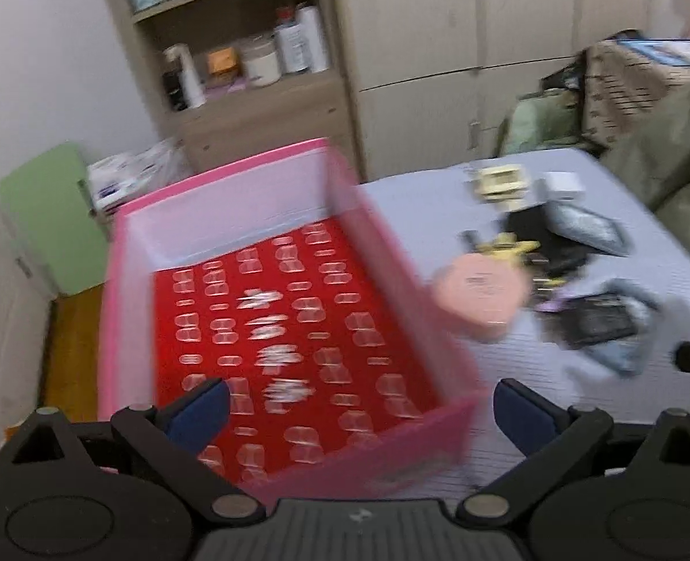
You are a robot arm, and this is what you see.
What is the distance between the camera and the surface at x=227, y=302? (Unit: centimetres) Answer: 37.6
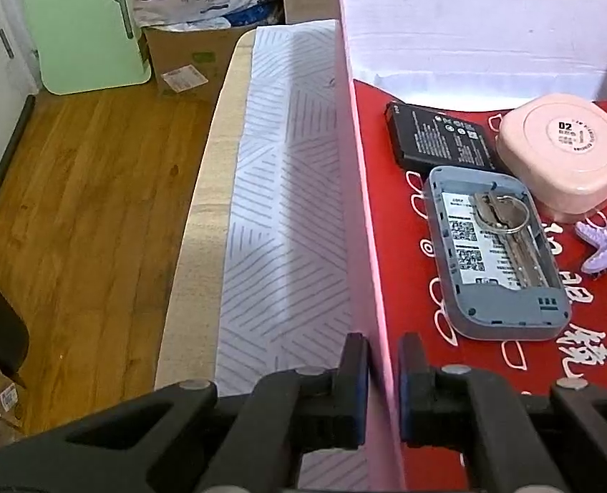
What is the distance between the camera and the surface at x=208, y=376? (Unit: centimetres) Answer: 24.5
